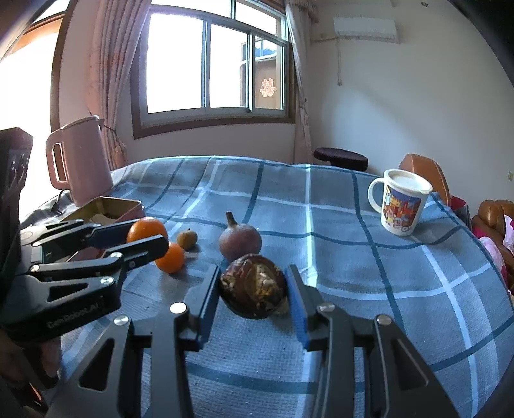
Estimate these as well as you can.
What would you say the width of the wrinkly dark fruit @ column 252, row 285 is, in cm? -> 3.6
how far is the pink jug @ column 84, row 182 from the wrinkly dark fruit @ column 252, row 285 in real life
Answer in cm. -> 51.5
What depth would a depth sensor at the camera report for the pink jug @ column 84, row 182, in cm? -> 36.0
